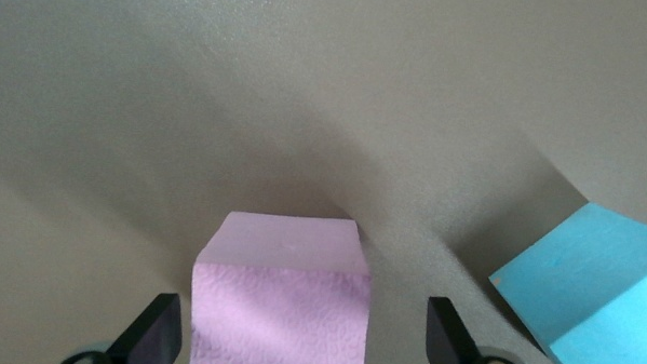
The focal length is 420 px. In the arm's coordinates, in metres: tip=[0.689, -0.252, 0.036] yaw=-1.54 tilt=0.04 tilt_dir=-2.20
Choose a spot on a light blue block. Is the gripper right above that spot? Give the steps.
Light blue block: at (593, 279)
Where the gripper would land: (304, 317)
Offset right in the picture ≈ 0.113 m
Offset up in the picture ≈ 0.015 m
Picture right, in the arm's axes = (cos(yaw), sin(yaw)) = (cos(-1.54), sin(-1.54)) = (0.031, -1.000)
Picture up, in the arm's axes = (-sin(yaw), cos(yaw)) = (1.000, 0.031)
Move = offset right × picture right + offset up × picture up = 0.113 × (0.031, -1.000) + 0.015 × (1.000, 0.031) = (0.019, -0.113) m
Target = tip + move = (0.689, -0.252) + (0.019, -0.113) = (0.708, -0.365) m
Distance to move = √(0.019² + (-0.113)²) = 0.115 m
Lined up (within 0.02 m)? 0.115 ≥ 0.02, so no
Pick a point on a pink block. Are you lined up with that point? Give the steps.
Pink block: at (283, 328)
Where the gripper would land: (304, 317)
Offset right in the picture ≈ -0.006 m
Offset up in the picture ≈ 0.011 m (measured parallel to the ground, though from here the point appears below the landing spot)
Picture right, in the arm's axes = (cos(yaw), sin(yaw)) = (cos(-1.54), sin(-1.54)) = (0.031, -1.000)
Picture up, in the arm's axes = (-sin(yaw), cos(yaw)) = (1.000, 0.031)
Move = offset right × picture right + offset up × picture up = -0.006 × (0.031, -1.000) + 0.011 × (1.000, 0.031) = (0.011, 0.006) m
Target = tip + move = (0.689, -0.252) + (0.011, 0.006) = (0.700, -0.246) m
Distance to move = √(0.011² + 0.006²) = 0.013 m
Lined up (within 0.02 m)? 0.013 < 0.02, so yes
